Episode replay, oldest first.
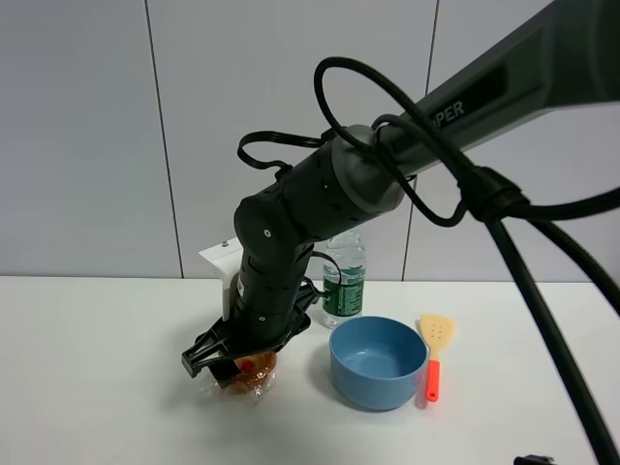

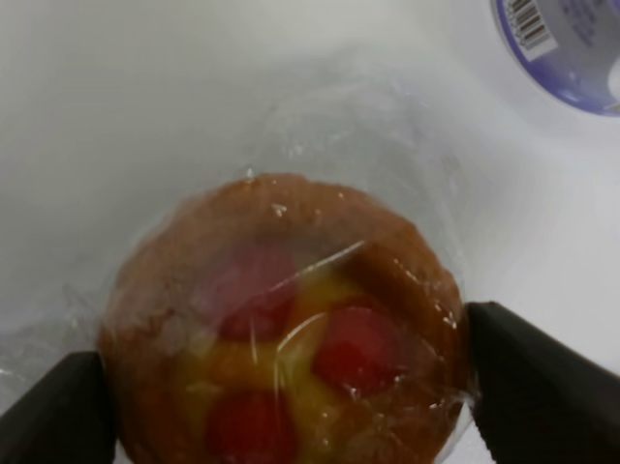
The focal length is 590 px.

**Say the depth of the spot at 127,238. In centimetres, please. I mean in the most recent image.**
14.4cm

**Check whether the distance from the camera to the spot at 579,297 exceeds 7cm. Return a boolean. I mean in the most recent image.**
True

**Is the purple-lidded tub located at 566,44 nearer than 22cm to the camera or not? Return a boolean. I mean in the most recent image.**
True

